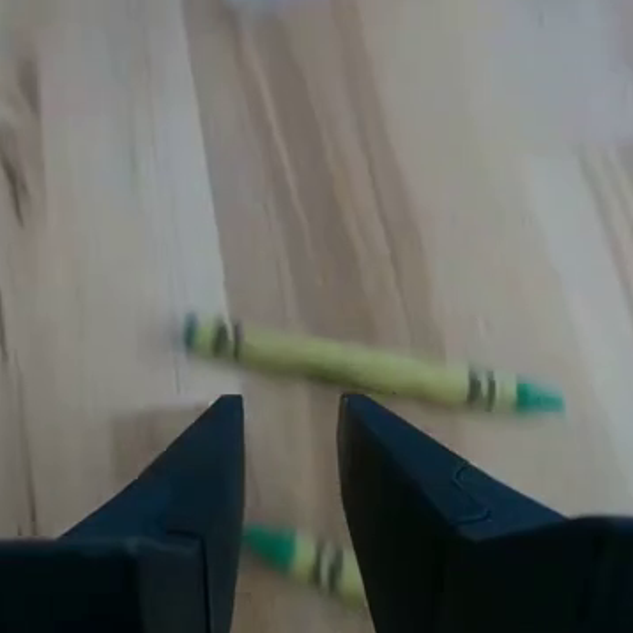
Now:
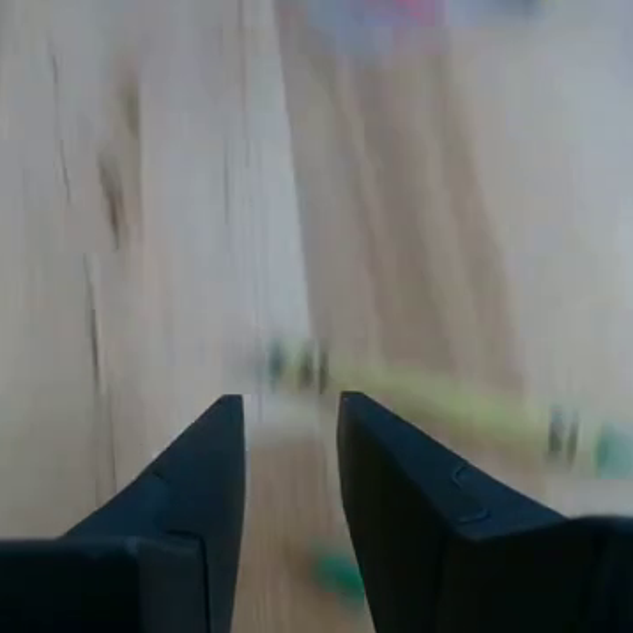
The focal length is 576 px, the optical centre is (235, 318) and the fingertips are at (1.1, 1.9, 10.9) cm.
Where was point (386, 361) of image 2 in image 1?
[305, 326]
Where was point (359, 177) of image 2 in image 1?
[270, 140]
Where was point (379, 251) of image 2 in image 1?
[293, 216]
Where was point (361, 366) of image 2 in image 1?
[280, 333]
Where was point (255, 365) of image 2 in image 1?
[170, 338]
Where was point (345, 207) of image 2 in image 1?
[257, 172]
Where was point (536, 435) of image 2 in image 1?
[457, 392]
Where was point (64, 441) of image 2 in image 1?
out of view
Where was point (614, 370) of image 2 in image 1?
[530, 322]
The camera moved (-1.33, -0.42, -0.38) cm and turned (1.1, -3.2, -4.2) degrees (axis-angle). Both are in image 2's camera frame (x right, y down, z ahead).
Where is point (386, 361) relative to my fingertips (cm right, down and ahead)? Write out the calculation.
Match in image 1: (305, 326)
Lens distortion: small
Without the rotation = (305, 326) rotated by (-1.1, 3.2, 4.2) degrees = (337, 344)
Parallax in x = 337 - 386 = -49 px
Pixels from centre = 337 - 235 = 102 px
Depth = (focal length * move right - pixels from centre * move ahead) / parallax = (576 * (-1.33) - 102 * (-0.38)) / (-49) = (-766.08 - (-38.76)) / (-49) = -727.32 / (-49) = 14.8 cm
Right of the camera = (x - centre x) * depth / focal length = (386 - 235) * 14.8 / 576 = 3.9 cm
Down from the camera = (y - centre y) * depth / focal length = (361 - 318) * 14.8 / 576 = 1.1 cm
From the fingertips = (right, down, depth) - fingertips = (3.9, 1.1, 14.8) - (1.1, 1.9, 10.9) = (2.8, -0.8, 3.9) cm
Between the fingers? no
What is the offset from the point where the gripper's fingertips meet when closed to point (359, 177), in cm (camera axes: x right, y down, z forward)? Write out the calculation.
Match in image 1: (270, 140)
Lens distortion: small
Without the rotation = (270, 140) rotated by (-1.1, 3.2, 4.2) degrees = (315, 155)
Parallax in x = 315 - 359 = -44 px
Pixels from centre = 315 - 235 = 80 px
Depth = (focal length * move right - pixels from centre * move ahead) / parallax = (576 * (-1.33) - 80 * (-0.38)) / (-44) = (-766.08 - (-30.4)) / (-44) = -735.68 / (-44) = 16.7 cm
Right of the camera = (x - centre x) * depth / focal length = (359 - 235) * 16.7 / 576 = 3.6 cm
Down from the camera = (y - centre y) * depth / focal length = (177 - 318) * 16.7 / 576 = -4.1 cm
From the fingertips = (right, down, depth) - fingertips = (3.6, -4.1, 16.7) - (1.1, 1.9, 10.9) = (2.5, -6.0, 5.8) cm
Between the fingers? no
